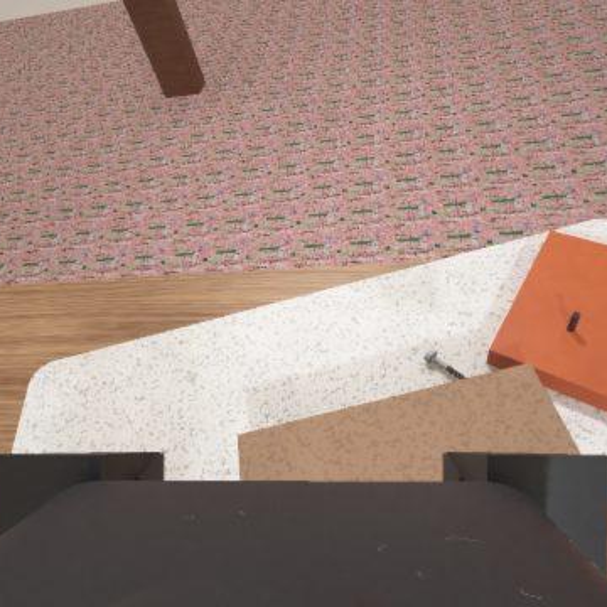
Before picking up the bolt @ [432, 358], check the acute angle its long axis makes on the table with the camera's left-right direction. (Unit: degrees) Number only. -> 49
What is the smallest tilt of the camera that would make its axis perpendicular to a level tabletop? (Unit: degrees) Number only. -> 41
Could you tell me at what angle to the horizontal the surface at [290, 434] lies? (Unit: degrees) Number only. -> 0
